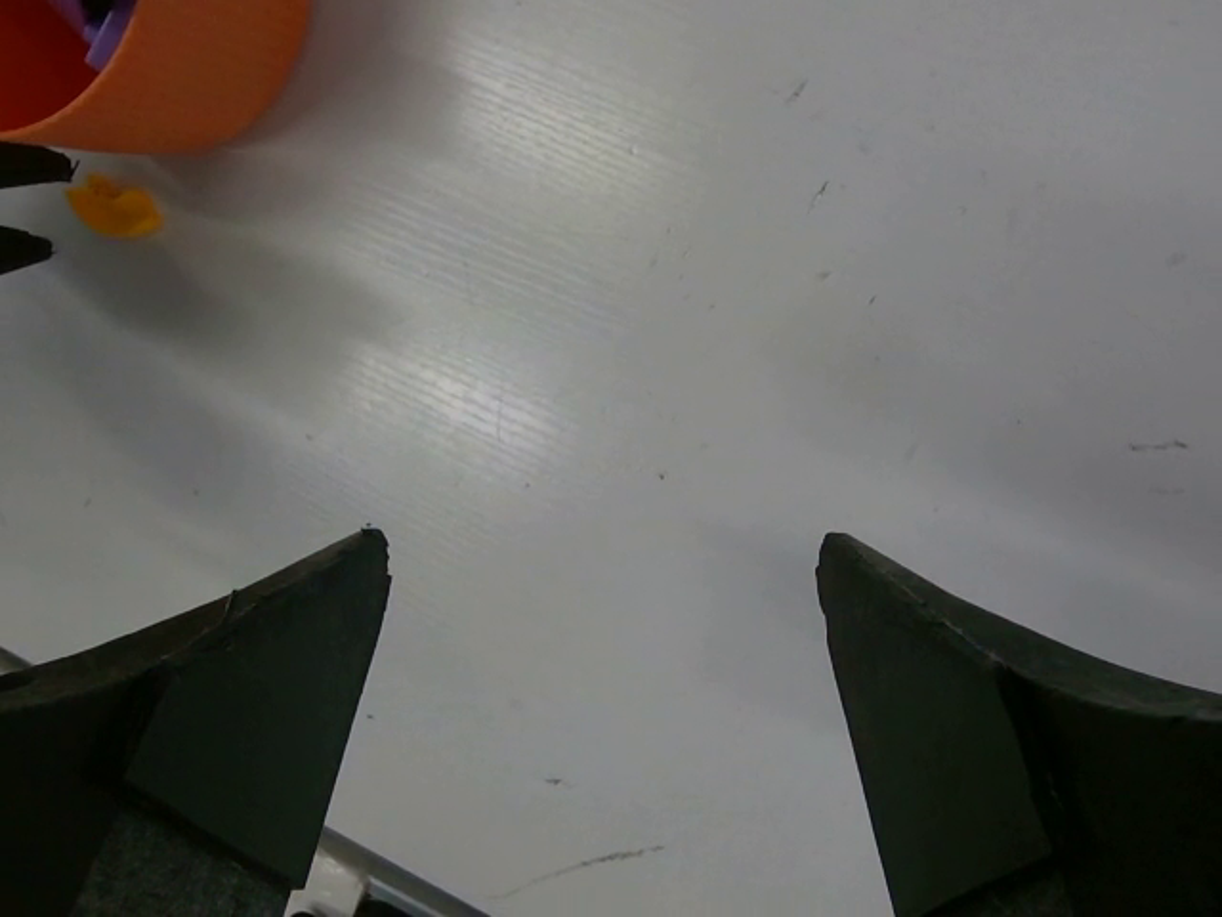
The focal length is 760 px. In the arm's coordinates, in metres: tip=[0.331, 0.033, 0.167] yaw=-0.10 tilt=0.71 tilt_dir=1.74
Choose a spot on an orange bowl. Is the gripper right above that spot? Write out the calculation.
Orange bowl: at (197, 67)
Going straight down, the gripper lands at: (704, 426)
Offset right in the image ≈ -0.169 m
Offset up in the image ≈ 0.129 m
Image right, in the arm's axes = (cos(yaw), sin(yaw)) = (cos(-0.10), sin(-0.10)) = (0.995, -0.100)
Image up, in the arm's axes = (-sin(yaw), cos(yaw)) = (0.100, 0.995)
Move = offset right * image right + offset up * image up = -0.169 * (0.995, -0.100) + 0.129 * (0.100, 0.995) = (-0.155, 0.145) m
New position = tip + move = (0.331, 0.033) + (-0.155, 0.145) = (0.176, 0.178) m
Length of the move = sqrt((-0.155)^2 + 0.145^2) = 0.212 m
Lined up (within 0.02 m)? 0.212 >= 0.02, so no
